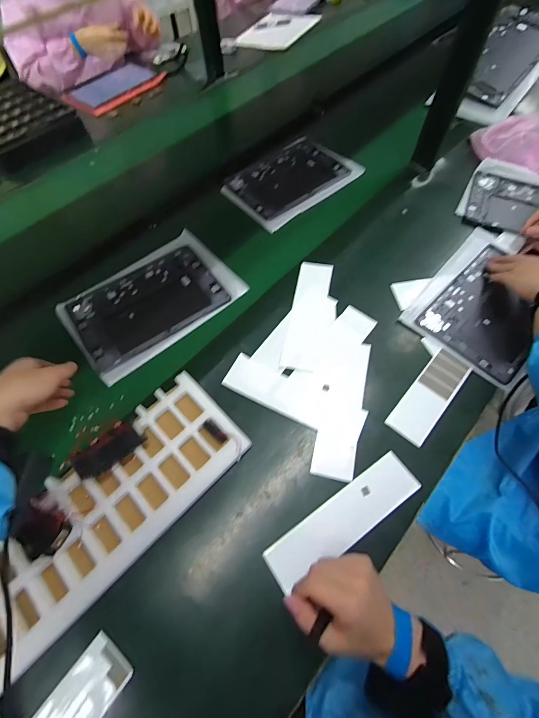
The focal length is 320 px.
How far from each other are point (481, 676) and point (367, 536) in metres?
0.15

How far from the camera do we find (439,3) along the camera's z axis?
1020mm

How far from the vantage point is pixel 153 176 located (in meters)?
1.03

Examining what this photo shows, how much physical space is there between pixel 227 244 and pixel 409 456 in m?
0.56

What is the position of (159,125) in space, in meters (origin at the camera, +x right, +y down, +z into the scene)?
(-0.332, -0.705, 0.976)

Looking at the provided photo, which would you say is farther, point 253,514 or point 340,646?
point 253,514

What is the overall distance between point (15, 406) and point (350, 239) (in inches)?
23.62

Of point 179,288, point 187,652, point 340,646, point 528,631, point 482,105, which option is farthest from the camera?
point 528,631

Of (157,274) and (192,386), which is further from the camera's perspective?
(157,274)

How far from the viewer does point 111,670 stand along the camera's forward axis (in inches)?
13.84

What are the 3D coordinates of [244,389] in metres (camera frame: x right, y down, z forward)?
(-0.038, 0.047, 0.495)

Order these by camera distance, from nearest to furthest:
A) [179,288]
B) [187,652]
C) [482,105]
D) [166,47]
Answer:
[187,652] → [179,288] → [482,105] → [166,47]

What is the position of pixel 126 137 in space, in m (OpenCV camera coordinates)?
(-0.422, -0.655, 0.956)

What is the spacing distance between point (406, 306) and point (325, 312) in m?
0.14

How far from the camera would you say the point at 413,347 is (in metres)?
0.53

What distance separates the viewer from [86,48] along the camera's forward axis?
0.96 metres

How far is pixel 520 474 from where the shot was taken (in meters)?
0.54

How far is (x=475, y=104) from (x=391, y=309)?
663 millimetres

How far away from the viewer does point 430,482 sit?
43.3 cm

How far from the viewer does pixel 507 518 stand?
21.27 inches

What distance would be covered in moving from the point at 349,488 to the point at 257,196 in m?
0.61

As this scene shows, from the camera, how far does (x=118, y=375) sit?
52.2 centimetres

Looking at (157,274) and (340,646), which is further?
(157,274)
